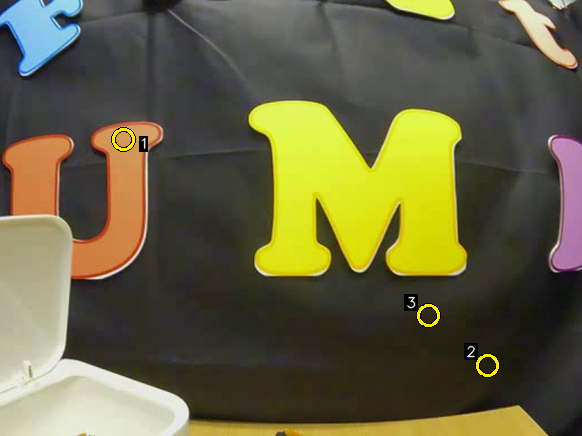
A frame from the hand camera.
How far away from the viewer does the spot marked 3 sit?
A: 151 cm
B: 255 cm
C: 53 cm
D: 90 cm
C
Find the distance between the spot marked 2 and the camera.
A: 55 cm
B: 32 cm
A
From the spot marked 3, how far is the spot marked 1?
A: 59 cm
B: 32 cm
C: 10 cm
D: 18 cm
A
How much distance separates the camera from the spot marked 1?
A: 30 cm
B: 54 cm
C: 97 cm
B
